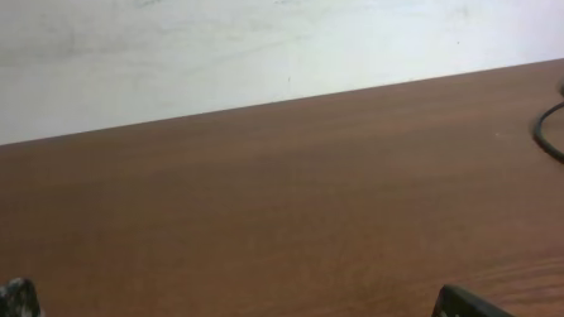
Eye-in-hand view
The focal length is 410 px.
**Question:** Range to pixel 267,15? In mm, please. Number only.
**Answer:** 571

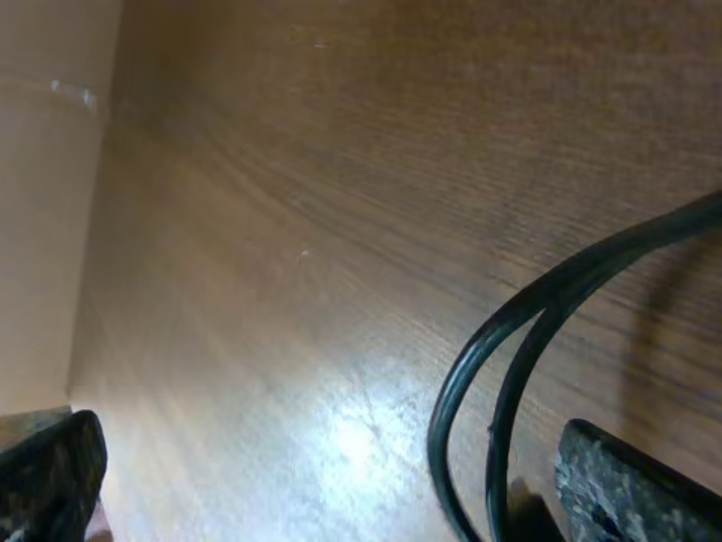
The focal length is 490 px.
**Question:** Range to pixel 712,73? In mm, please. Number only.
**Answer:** 126

